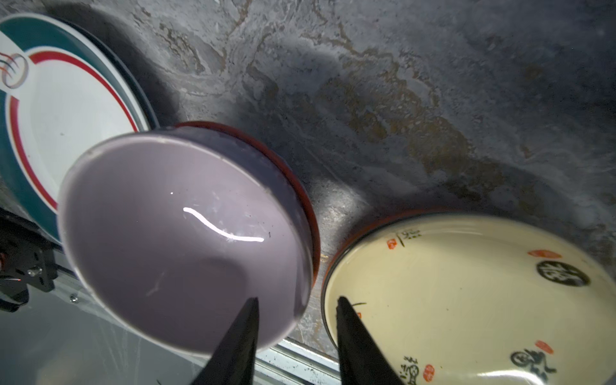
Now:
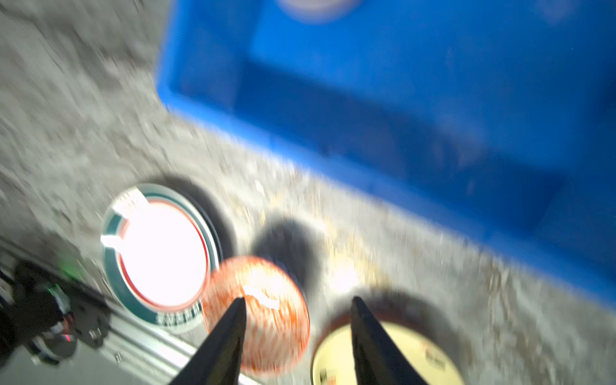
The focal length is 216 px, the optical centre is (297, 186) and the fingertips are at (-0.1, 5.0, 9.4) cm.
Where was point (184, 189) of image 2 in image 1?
[83, 24]
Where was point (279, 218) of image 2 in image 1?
[252, 50]
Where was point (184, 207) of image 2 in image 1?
[83, 57]
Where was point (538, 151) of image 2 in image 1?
out of view
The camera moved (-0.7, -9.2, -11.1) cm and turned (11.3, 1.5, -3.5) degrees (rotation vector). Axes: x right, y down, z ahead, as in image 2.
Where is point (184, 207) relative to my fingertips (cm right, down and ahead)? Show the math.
Match in image 1: (83, 57)
Lens distortion: small
Without the rotation = (83, 57) rotated by (-11.3, -1.5, 3.5) degrees = (99, 95)
Shift in y = 95 - 207 = -112 px
Pixels from centre = 95 - 186 = -91 px
Depth = (focal length * move down - pixels from centre * move ahead) / shift = (216 * (-9.2) - (-91) * (-11.1)) / (-112) = (-1987.2 - 1010.1) / (-112) = -2997.3 / (-112) = 26.8 cm
Right of the camera: about -14.1 cm
Down from the camera: about 2.4 cm
Offset = (right, down, depth) - fingertips = (-14.1, 2.4, 26.8) - (-0.1, 5.0, 9.4) = (-14.0, -2.6, 17.4) cm
Is that point where the fingertips would close? no
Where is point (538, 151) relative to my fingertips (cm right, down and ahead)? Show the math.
Match in image 1: out of view, so can't triangulate
Depth: about 19.6 cm
Right of the camera: about 22.0 cm
Down from the camera: about -3.0 cm
Offset = (right, down, depth) - fingertips = (22.0, -3.0, 19.6) - (-0.1, 5.0, 9.4) = (22.1, -8.0, 10.2) cm
Is that point where the fingertips would close? no
